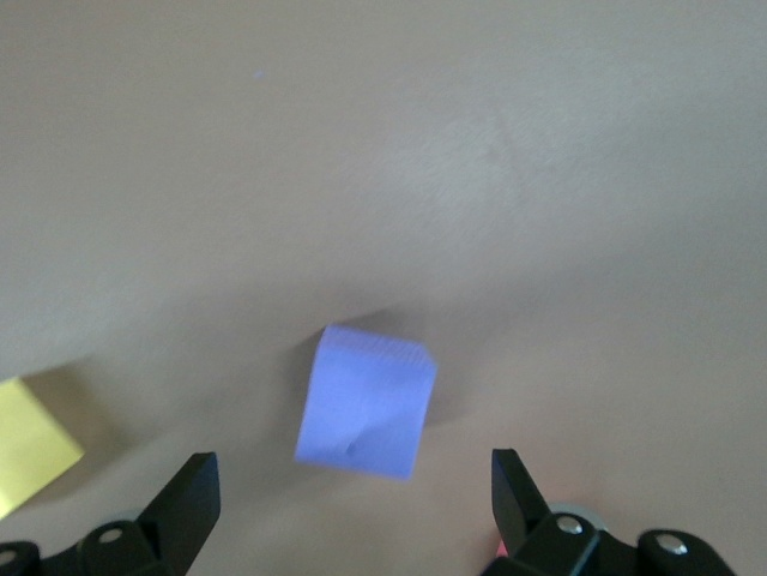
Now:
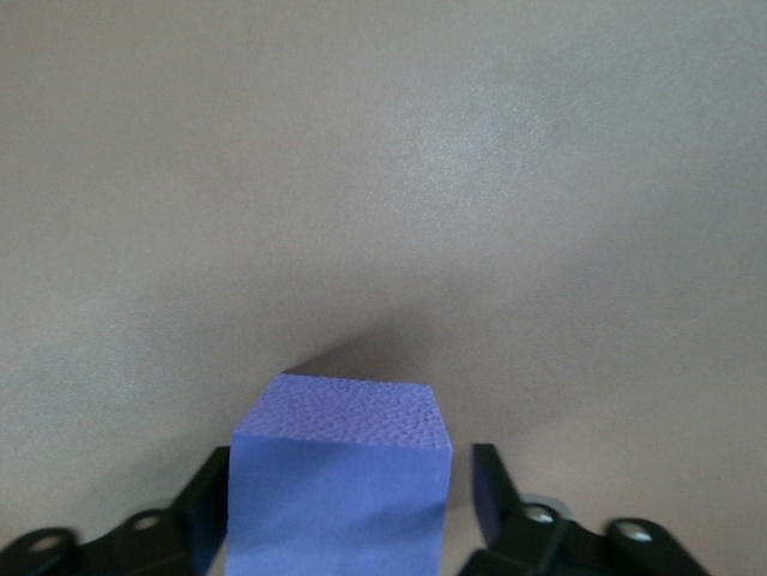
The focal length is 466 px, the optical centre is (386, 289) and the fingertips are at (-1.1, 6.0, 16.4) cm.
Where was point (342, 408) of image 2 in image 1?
[371, 346]
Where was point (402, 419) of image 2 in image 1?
[407, 355]
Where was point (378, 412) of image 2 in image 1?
[392, 350]
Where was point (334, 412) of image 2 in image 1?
[368, 346]
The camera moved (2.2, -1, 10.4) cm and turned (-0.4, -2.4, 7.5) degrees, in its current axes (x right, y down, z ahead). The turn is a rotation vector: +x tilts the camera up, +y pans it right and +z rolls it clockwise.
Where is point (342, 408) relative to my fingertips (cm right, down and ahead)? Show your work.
Match in image 1: (371, 346)
Lens distortion: small
Without the rotation = (371, 346) rotated by (0.4, 2.4, -7.5) degrees = (398, 343)
Disparity in y = 343 - 408 = -65 px
Pixels from centre = 343 - 289 = 54 px
Depth = (focal length * move down - pixels from centre * move ahead) / disparity = (466 * (-1) - 54 * 10.4) / (-65) = (-466 - 561.6) / (-65) = -1027.6 / (-65) = 15.8 cm
Right of the camera = (x - centre x) * depth / focal length = (342 - 386) * 15.8 / 466 = -1.5 cm
Down from the camera = (y - centre y) * depth / focal length = (408 - 289) * 15.8 / 466 = 4.0 cm
From the fingertips = (right, down, depth) - fingertips = (-1.5, 4.0, 15.8) - (-1.1, 6.0, 16.4) = (-0.4, -2.0, -0.6) cm
Between the fingers? no
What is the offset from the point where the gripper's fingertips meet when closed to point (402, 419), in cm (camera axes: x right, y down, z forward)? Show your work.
Match in image 1: (407, 355)
Lens distortion: small
Without the rotation = (407, 355) rotated by (0.4, 2.4, -7.5) degrees = (435, 347)
Disparity in y = 347 - 419 = -72 px
Pixels from centre = 347 - 289 = 58 px
Depth = (focal length * move down - pixels from centre * move ahead) / disparity = (466 * (-1) - 58 * 10.4) / (-72) = (-466 - 603.2) / (-72) = -1069.2 / (-72) = 14.9 cm
Right of the camera = (x - centre x) * depth / focal length = (402 - 386) * 14.9 / 466 = 0.5 cm
Down from the camera = (y - centre y) * depth / focal length = (419 - 289) * 14.9 / 466 = 4.2 cm
From the fingertips = (right, down, depth) - fingertips = (0.5, 4.2, 14.9) - (-1.1, 6.0, 16.4) = (1.6, -1.8, -1.5) cm
Between the fingers? no
